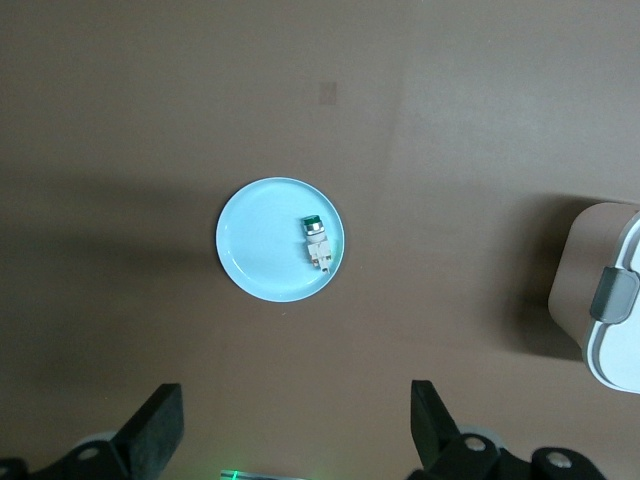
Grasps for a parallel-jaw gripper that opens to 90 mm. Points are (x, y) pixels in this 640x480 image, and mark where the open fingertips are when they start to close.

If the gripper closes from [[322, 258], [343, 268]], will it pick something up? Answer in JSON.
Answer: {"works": false, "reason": "blocked"}

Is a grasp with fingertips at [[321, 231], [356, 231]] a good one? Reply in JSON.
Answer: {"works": false, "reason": "blocked"}

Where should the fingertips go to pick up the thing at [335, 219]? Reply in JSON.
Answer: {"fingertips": [[262, 301], [271, 282]]}

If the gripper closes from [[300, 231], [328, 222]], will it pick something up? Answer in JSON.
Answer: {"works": true}

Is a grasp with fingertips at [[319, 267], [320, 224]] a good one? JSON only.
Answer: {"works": false, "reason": "finger_hits_object"}

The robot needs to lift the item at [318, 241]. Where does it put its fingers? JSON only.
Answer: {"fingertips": [[302, 245], [335, 236]]}

